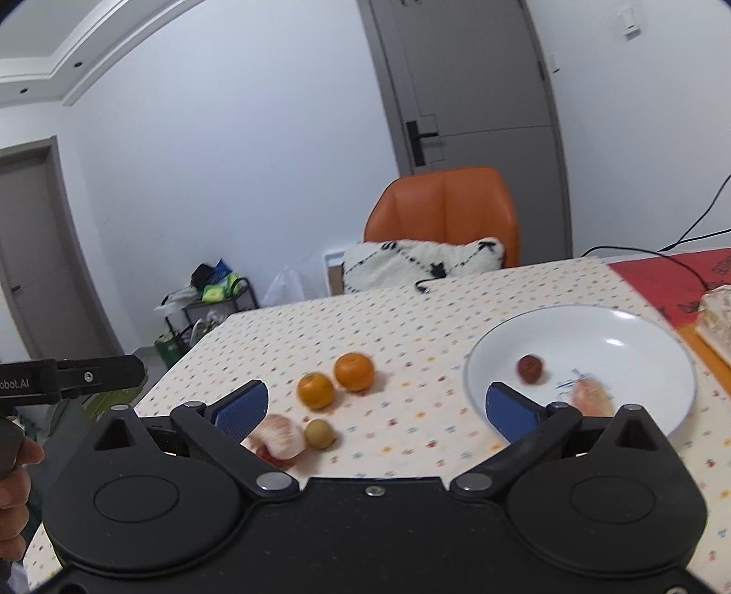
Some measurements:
farther from lens, the point at (x=288, y=350) or the white shallow plate at (x=640, y=329): The point at (x=288, y=350).
lens-to-small dark red fruit at (x=530, y=368) distance: 0.28 meters.
straight-line distance the white shallow plate at (x=640, y=329) to the small dark red fruit at (x=530, y=368): 0.13 meters.
